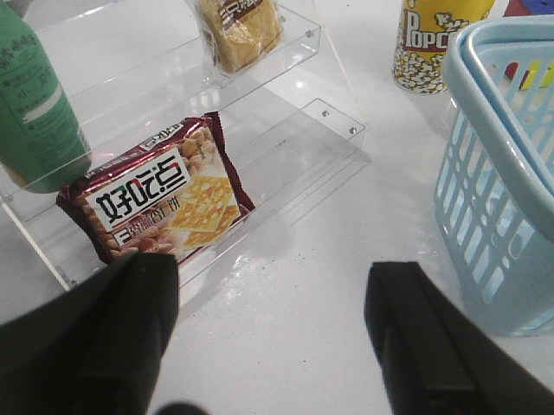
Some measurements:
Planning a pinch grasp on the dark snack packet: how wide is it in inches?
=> 5.4 inches.
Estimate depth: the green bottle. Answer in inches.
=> 12.4 inches.
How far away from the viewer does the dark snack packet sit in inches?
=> 14.2 inches.
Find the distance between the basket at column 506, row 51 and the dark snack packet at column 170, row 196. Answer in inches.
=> 12.0 inches.
